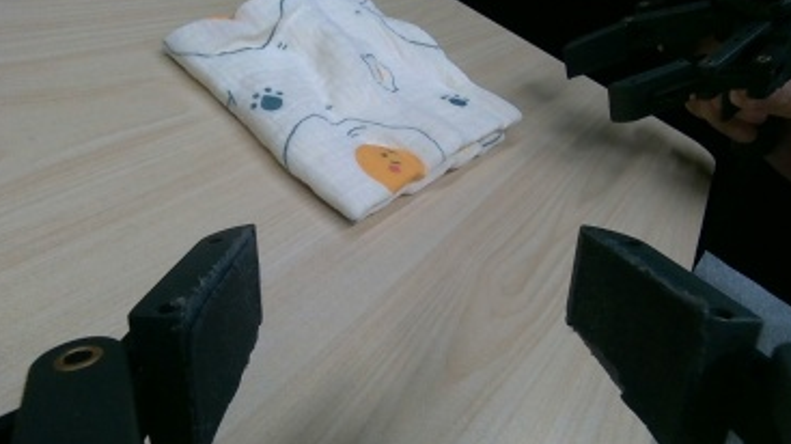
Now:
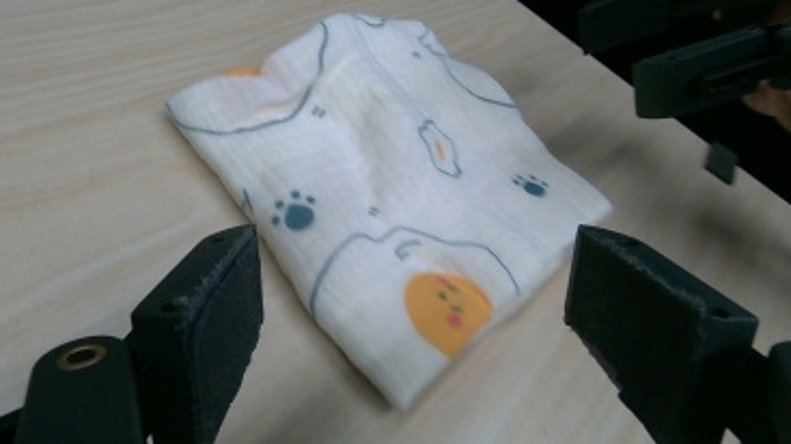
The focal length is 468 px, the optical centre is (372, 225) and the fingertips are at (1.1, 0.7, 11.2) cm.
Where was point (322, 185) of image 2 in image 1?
[288, 86]
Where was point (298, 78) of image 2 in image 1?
[265, 20]
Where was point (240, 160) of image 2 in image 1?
[224, 71]
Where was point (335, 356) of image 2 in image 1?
[302, 192]
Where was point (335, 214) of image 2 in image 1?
[299, 100]
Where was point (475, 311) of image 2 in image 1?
[410, 165]
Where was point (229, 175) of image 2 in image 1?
[216, 82]
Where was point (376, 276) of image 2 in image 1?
[332, 140]
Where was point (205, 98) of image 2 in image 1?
[194, 32]
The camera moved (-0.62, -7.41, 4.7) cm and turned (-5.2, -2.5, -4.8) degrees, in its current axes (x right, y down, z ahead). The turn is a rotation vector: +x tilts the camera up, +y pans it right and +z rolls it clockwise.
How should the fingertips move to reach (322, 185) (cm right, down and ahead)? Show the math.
Same point in image 1: (288, 86)
Lens distortion: small
Corrected for the turn = (288, 86) rotated by (5.2, 2.5, 4.8) degrees = (321, 34)
Shift in y = 34 - 185 = -151 px
Pixels from centre = 34 - 225 = -191 px
Depth = (focal length · move down - pixels from centre · move ahead) / shift = (468 · (-7.41) - (-191) · 4.7) / (-151) = (-3467.88 - (-897.7)) / (-151) = -2570.18 / (-151) = 17.0 cm
Right of the camera = (x - centre x) · depth / focal length = (322 - 372) · 17.0 / 468 = -1.8 cm
Down from the camera = (y - centre y) · depth / focal length = (185 - 225) · 17.0 / 468 = -1.5 cm
Offset = (right, down, depth) - fingertips = (-1.8, -1.5, 17.0) - (1.1, 0.7, 11.2) = (-2.9, -2.2, 5.8) cm
Is that point where the fingertips would close? no
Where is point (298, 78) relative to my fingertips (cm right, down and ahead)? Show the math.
Same point in image 1: (265, 20)
Lens distortion: small
Corrected for the turn = (265, 20) rotated by (5.2, 2.5, 4.8) degrees = (302, -39)
Shift in y = -39 - 78 = -117 px
Pixels from centre = -39 - 225 = -264 px
Depth = (focal length · move down - pixels from centre · move ahead) / shift = (468 · (-7.41) - (-264) · 4.7) / (-117) = (-3467.88 - (-1240.8)) / (-117) = -2227.08 / (-117) = 19.0 cm
Right of the camera = (x - centre x) · depth / focal length = (298 - 372) · 19.0 / 468 = -3.0 cm
Down from the camera = (y - centre y) · depth / focal length = (78 - 225) · 19.0 / 468 = -6.0 cm
Offset = (right, down, depth) - fingertips = (-3.0, -6.0, 19.0) - (1.1, 0.7, 11.2) = (-4.1, -6.7, 7.8) cm
Is that point where the fingertips would close? no
